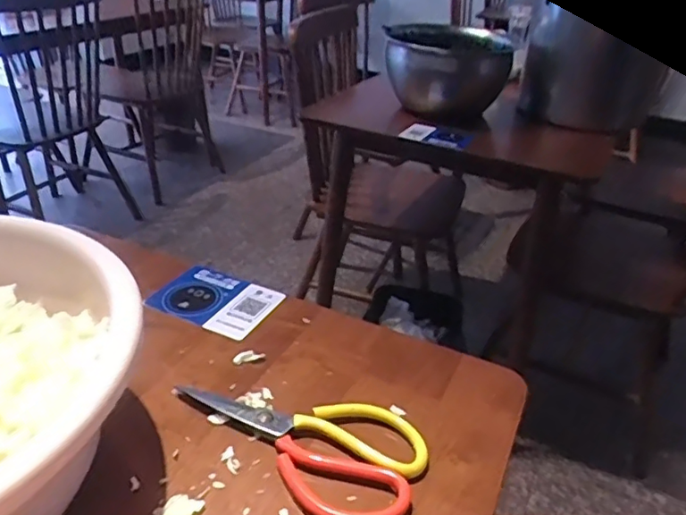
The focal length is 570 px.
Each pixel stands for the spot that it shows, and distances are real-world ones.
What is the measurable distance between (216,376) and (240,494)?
5.11 inches

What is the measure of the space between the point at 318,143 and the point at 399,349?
3.227 feet

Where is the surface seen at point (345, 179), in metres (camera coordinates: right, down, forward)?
(0.005, -0.185, 1.351)

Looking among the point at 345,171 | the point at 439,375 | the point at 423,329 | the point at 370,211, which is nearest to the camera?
the point at 439,375

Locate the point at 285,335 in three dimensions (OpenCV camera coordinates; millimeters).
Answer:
(-58, 79, 575)

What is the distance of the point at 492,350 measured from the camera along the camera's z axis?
5.476ft

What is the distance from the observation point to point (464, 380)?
0.531m

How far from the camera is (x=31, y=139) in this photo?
6.438ft

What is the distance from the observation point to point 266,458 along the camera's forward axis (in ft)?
1.439

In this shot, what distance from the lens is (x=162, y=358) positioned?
0.542 meters

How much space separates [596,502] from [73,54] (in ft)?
6.714

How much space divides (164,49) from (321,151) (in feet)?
4.605

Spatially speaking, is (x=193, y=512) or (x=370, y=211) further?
(x=370, y=211)

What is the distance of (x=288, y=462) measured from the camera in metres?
0.428

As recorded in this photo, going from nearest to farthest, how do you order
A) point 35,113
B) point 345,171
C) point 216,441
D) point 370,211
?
1. point 216,441
2. point 345,171
3. point 370,211
4. point 35,113

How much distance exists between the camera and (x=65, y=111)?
2.032 meters

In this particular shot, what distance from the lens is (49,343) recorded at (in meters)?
0.371

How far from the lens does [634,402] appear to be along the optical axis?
1410mm

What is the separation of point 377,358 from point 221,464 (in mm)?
177

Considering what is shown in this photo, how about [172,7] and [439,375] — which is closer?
[439,375]

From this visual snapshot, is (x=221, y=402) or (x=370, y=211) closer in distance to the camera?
(x=221, y=402)

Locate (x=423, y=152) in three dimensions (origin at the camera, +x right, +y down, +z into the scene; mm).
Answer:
(160, -208, 1130)

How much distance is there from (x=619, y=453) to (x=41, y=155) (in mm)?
2458
